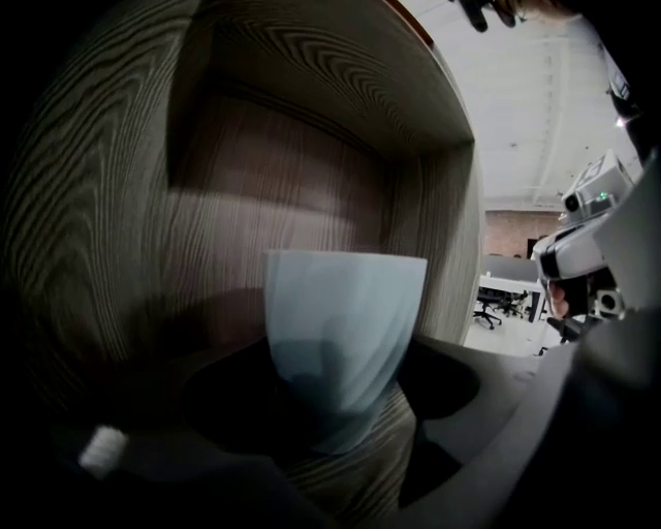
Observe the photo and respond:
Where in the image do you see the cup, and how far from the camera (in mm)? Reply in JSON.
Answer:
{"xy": [346, 331], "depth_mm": 63}

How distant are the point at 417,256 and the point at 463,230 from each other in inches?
2.37

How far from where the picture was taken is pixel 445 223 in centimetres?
15.0

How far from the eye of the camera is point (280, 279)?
71 mm

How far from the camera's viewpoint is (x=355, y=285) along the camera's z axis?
0.061m

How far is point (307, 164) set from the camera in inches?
5.53

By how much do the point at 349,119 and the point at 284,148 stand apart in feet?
0.251

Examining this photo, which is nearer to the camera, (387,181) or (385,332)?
(385,332)

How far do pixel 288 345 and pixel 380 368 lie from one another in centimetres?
4.9

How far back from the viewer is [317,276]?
6.2 cm

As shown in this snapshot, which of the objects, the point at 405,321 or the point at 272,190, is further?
the point at 272,190

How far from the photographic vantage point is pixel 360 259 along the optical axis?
0.060 m

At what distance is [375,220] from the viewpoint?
8.18 inches

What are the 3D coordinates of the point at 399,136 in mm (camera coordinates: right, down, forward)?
(76, -148, 143)

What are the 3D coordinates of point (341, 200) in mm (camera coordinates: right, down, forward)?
(9, -72, 170)

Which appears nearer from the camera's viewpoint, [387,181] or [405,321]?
[405,321]

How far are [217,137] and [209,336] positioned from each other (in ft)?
0.543

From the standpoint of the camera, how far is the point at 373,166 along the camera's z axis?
0.639 ft
